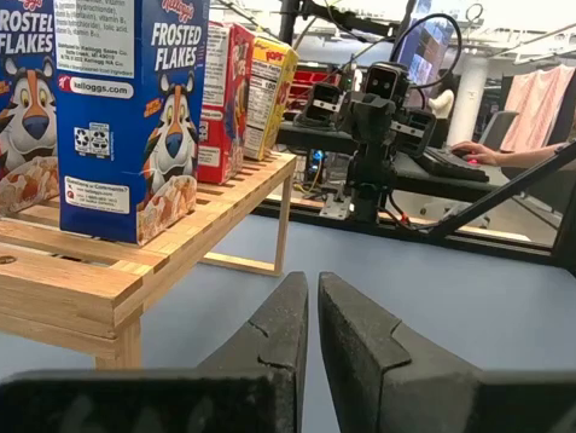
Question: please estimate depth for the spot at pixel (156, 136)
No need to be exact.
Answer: 18cm.

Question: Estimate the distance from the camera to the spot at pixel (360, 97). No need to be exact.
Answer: 54cm.

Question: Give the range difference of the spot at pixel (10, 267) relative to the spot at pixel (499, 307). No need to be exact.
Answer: -38cm.

